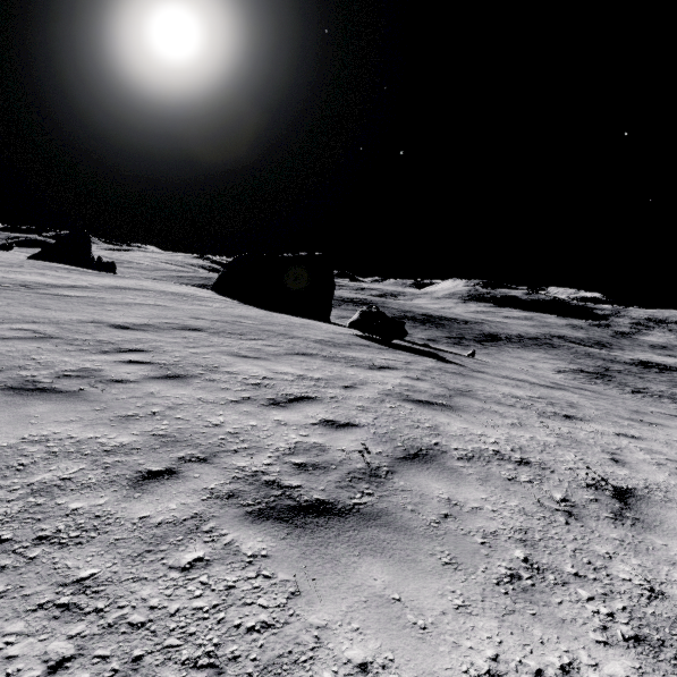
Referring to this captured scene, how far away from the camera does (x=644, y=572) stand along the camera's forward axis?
2.79m

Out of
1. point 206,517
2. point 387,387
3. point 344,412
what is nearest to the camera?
point 206,517

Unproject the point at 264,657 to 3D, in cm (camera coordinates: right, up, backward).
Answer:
(-36, -154, -172)

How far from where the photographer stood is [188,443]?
148 inches

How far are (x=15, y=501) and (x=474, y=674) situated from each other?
3.14 m

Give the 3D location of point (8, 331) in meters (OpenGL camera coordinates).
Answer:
(-7.34, 0.14, -7.90)

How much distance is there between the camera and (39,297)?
1408 centimetres

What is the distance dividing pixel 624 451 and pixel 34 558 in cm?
717

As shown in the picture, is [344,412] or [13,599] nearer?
[13,599]

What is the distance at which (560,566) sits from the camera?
2.72m

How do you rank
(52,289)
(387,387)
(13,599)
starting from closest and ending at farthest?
(13,599), (387,387), (52,289)

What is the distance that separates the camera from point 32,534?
7.47 feet

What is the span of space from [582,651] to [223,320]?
1386 cm

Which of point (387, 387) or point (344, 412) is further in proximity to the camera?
point (387, 387)

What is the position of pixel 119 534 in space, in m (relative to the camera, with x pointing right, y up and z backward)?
(-1.47, -1.32, -2.38)

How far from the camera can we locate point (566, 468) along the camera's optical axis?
176 inches

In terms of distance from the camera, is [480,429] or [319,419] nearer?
[319,419]

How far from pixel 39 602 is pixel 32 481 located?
1.32 metres

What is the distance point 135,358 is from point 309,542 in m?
5.67

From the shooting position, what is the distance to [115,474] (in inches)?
120

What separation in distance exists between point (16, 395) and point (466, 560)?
17.4 feet

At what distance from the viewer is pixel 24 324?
8.81 m

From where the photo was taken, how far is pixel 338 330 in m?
17.2
